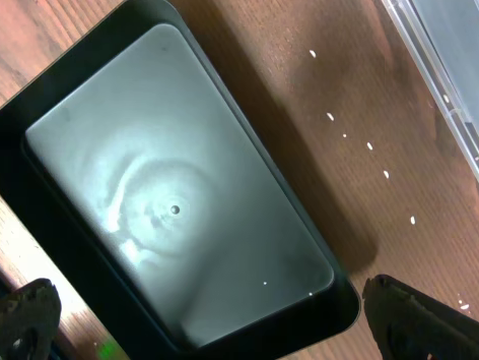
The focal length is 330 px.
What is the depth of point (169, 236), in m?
0.282
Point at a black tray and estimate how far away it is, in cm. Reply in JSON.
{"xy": [126, 163], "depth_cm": 27.0}
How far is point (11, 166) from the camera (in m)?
0.267
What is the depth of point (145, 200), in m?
0.276
